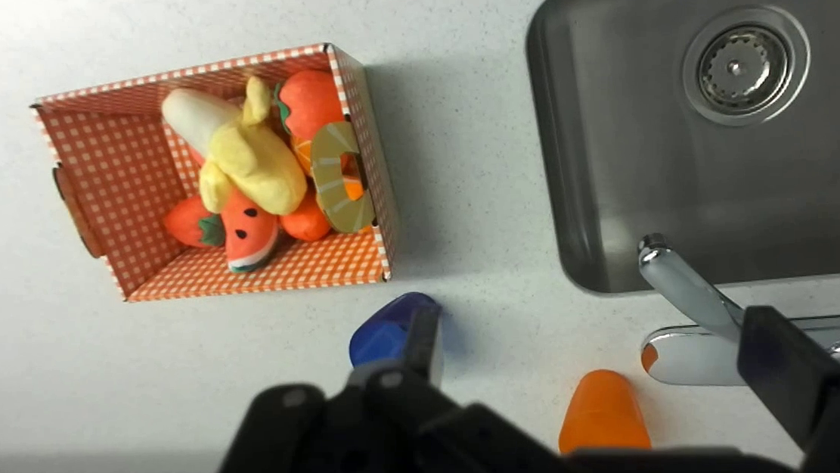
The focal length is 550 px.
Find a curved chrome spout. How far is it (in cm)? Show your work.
Location: (716, 313)
Endpoints: (675, 306), (701, 277)
Apparent size = √((701 − 675)² + (306 − 277)²) = 39 px
True size ≈ 2.4 cm
Depth = focal length × true size / apparent size = 550 × 2.4 / 39 = 33.8 cm
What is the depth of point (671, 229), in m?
0.618
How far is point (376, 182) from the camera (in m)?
0.427
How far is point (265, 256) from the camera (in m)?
0.481
